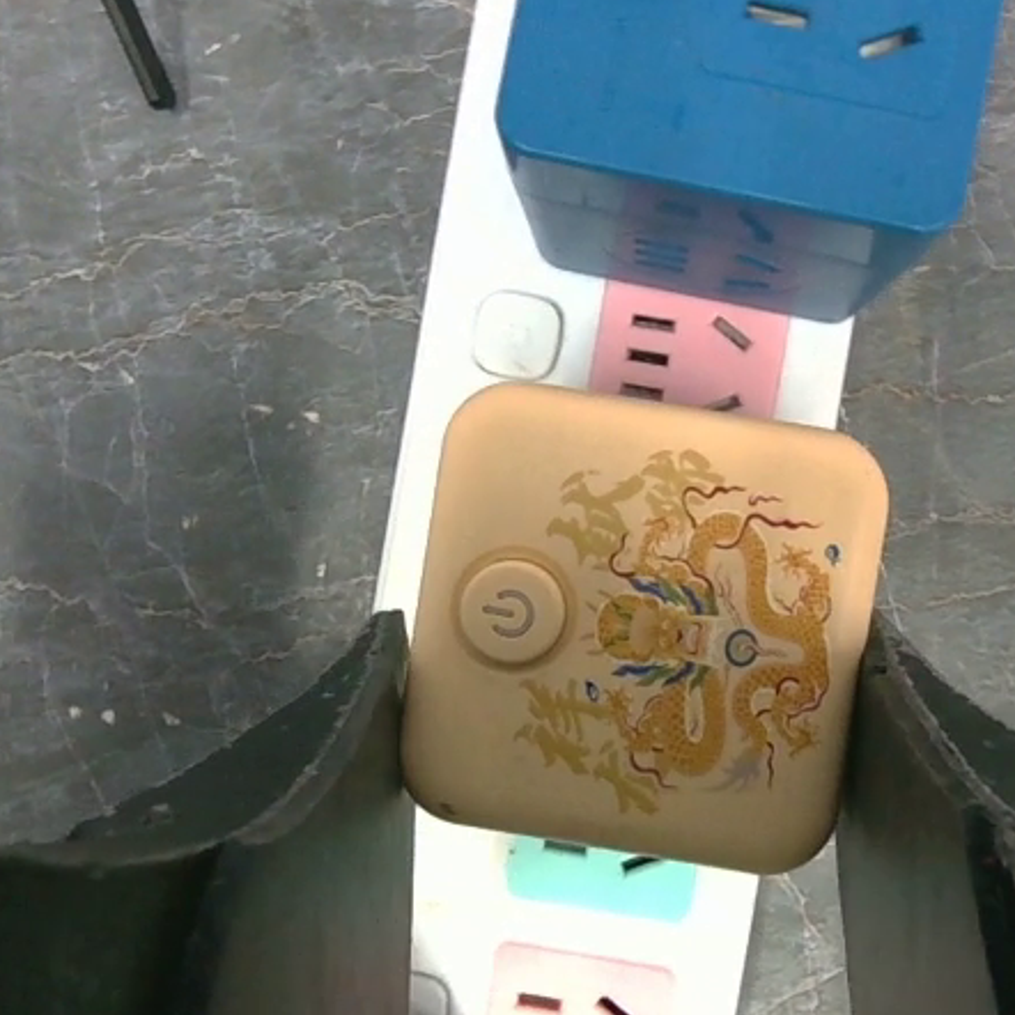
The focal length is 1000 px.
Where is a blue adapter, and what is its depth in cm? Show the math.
Position in the image: (745, 99)
Edge pixels: (504, 142), (974, 142)
Size in pixels = 974 - 504 = 470 px
Physical size: about 5.8 cm
Distance = focal length * physical size / size in pixels = 1000 * 5.8 / 470 = 12.3 cm
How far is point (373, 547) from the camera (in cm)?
21.0
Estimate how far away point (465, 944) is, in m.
0.180
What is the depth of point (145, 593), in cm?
21.0
